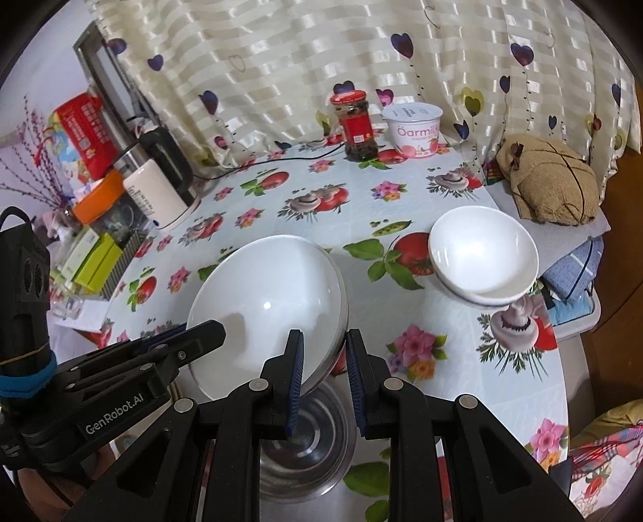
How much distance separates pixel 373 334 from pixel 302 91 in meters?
0.523

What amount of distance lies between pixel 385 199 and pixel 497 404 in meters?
0.307

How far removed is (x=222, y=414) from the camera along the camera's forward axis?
0.061 metres

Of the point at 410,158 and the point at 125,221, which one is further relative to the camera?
the point at 125,221

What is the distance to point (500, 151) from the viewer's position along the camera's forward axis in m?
0.447

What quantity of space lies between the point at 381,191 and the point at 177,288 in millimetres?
377

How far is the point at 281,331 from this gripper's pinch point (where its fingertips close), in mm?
53

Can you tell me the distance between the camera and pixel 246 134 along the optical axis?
0.520 meters

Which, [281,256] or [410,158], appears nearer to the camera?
[281,256]

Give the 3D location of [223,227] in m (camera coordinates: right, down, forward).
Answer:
(-0.185, -0.087, 0.439)

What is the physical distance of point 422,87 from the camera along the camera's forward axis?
15.78 inches

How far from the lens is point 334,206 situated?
376mm

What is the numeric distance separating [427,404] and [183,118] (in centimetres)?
69.1

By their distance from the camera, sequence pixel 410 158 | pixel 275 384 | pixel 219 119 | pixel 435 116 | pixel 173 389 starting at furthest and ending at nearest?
pixel 219 119 > pixel 410 158 > pixel 435 116 > pixel 173 389 > pixel 275 384

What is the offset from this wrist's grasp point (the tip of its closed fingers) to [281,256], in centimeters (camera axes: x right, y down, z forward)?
(-2.9, -4.8, 4.3)

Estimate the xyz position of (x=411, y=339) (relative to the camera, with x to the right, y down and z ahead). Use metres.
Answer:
(0.087, 0.064, 0.221)

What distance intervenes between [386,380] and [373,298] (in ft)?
0.608

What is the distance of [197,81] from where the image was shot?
37.5cm

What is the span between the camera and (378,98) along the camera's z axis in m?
0.450

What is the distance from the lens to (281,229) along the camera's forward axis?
1.238 ft

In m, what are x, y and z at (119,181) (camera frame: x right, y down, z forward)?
(-0.577, -0.263, 0.498)

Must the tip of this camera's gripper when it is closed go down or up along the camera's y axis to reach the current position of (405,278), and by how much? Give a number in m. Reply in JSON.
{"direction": "up", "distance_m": 0.030}

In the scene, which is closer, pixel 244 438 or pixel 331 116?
pixel 244 438

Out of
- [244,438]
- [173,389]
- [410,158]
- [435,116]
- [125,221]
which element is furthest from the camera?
[125,221]

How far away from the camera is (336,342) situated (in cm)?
12.0

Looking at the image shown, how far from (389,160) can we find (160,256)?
516mm

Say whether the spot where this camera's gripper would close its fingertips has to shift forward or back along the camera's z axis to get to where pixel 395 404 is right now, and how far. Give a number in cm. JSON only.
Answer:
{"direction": "back", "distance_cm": 5.9}
